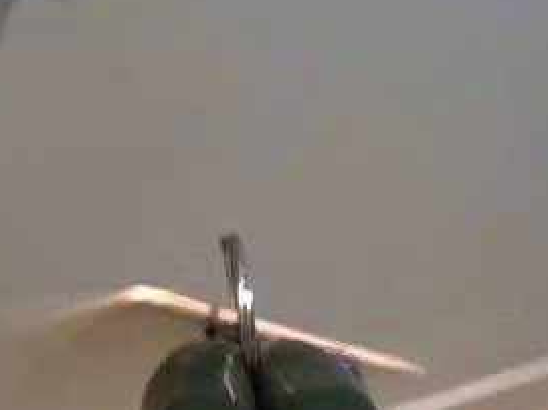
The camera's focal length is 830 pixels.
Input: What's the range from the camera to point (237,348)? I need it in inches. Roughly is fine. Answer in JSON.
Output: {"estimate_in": 3}
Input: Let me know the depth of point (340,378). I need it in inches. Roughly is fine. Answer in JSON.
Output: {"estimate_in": 3}
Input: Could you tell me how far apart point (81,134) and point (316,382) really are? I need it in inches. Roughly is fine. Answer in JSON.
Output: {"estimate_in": 18}
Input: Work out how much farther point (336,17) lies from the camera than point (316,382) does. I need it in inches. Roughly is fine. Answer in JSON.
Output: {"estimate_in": 19}
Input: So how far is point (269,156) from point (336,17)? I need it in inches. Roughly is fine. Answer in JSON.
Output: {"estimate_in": 4}
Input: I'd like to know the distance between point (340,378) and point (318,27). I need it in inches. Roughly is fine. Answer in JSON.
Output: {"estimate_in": 19}
